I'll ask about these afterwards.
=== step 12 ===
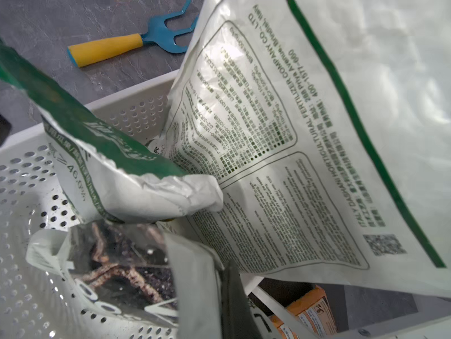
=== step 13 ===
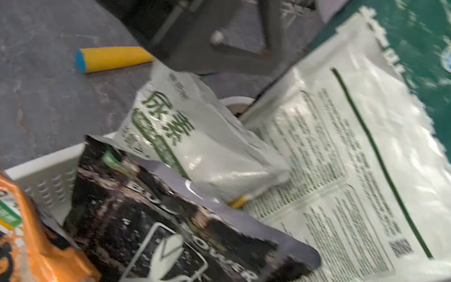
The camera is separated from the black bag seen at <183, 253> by 0.253 m.
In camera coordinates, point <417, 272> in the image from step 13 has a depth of 0.234 m.
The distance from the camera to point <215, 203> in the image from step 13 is 0.203 m.
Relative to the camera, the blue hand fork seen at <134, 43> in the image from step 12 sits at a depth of 0.288 m.
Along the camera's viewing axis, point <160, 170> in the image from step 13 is 0.206 m out.
